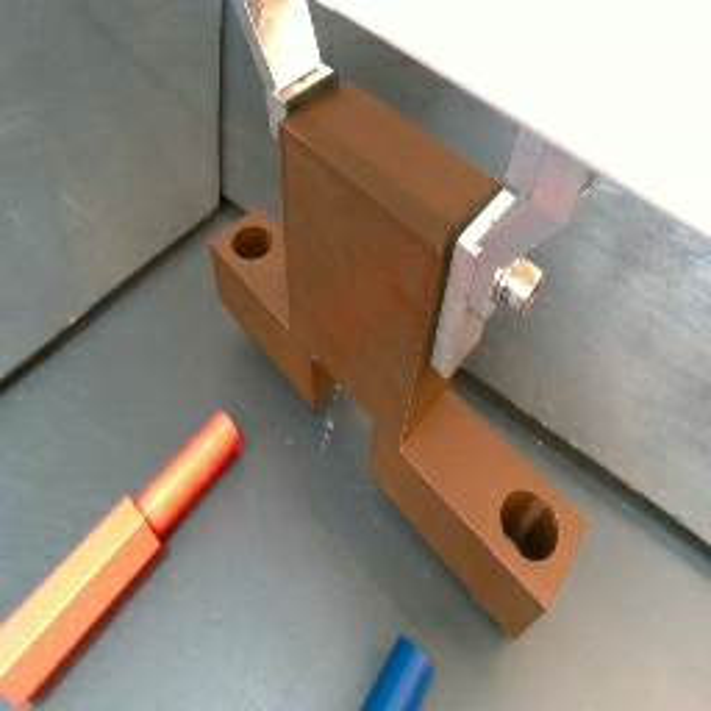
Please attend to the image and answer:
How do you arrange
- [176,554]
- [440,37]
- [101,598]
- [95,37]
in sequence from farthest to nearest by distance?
[95,37], [176,554], [101,598], [440,37]

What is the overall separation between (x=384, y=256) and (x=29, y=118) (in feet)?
0.71

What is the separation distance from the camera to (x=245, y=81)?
28.3cm

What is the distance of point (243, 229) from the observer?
22.7 cm

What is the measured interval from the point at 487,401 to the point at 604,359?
5.4 centimetres

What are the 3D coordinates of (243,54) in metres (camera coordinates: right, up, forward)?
(-0.068, 0.150, 0.284)

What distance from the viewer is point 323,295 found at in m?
0.16

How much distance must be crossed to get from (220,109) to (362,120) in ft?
0.63

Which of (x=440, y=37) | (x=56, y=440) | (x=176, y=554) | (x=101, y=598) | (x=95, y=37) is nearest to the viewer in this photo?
(x=440, y=37)

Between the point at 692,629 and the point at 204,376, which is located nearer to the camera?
the point at 692,629

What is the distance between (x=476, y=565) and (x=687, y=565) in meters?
0.10

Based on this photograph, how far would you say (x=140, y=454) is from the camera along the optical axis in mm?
202

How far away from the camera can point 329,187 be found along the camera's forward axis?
13.2cm

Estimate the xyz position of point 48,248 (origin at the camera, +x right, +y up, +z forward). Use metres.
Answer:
(-0.159, 0.044, 0.229)

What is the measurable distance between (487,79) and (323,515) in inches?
5.79

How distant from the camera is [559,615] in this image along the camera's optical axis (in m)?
0.17

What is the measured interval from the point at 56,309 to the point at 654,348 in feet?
0.95

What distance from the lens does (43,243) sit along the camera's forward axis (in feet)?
0.75

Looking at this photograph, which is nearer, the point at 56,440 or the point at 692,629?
the point at 692,629

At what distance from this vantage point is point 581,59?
0.204ft

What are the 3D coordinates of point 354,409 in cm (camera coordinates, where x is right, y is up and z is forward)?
(0.3, -1.9, 21.6)

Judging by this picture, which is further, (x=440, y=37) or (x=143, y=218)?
(x=143, y=218)

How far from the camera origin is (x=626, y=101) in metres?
0.06
